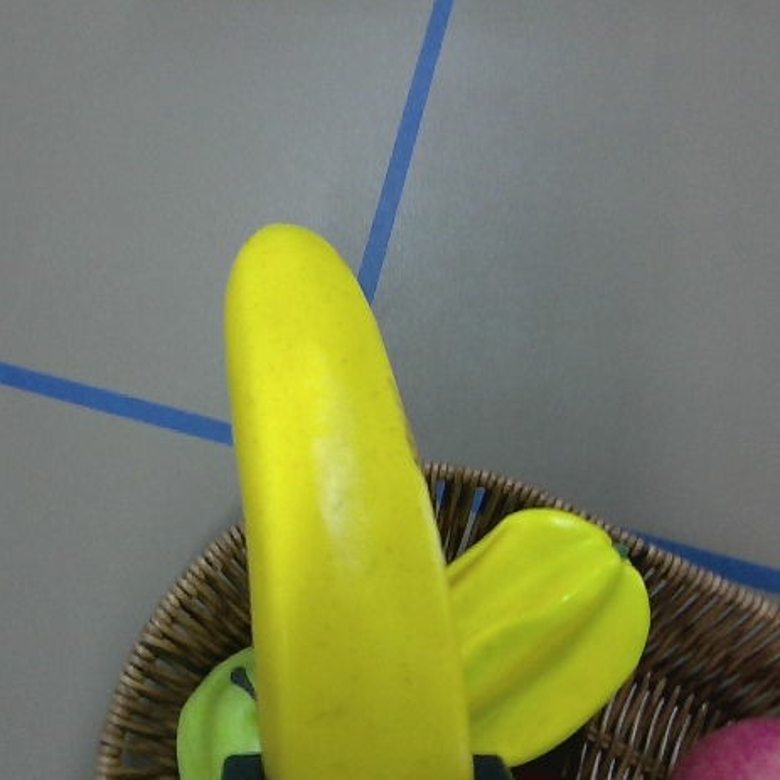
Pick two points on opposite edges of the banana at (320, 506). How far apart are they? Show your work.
Real span ≈ 3.3 cm
Endpoints: (245, 513), (428, 497)
Span in pixels = sqrt((428 - 245)^2 + (513 - 497)^2) = 184 px
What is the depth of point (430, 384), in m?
0.344
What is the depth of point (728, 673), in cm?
28.5
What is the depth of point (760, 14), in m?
0.392
